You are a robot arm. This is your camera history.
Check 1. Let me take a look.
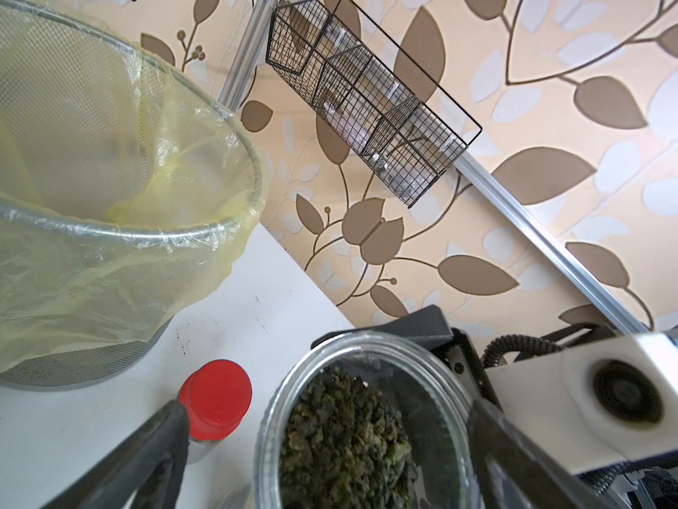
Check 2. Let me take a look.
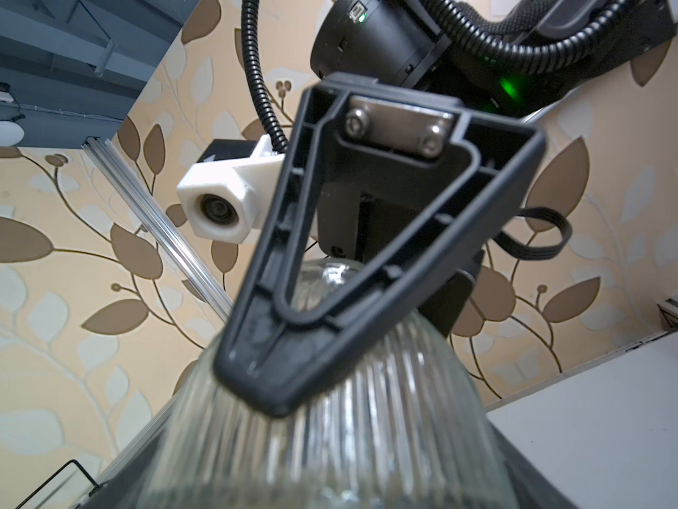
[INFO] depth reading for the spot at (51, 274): 17.3 inches
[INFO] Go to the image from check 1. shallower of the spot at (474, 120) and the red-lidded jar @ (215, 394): the red-lidded jar @ (215, 394)
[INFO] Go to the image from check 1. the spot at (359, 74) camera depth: 21.9 inches
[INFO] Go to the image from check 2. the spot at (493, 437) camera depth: 2.5 inches
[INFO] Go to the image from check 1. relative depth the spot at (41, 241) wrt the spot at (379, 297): -22.6 inches
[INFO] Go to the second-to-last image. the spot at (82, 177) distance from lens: 13.4 inches
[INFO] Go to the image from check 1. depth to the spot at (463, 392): 4.2 inches
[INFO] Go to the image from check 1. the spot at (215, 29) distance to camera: 22.3 inches
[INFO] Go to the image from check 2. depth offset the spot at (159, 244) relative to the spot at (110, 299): 6.1 inches
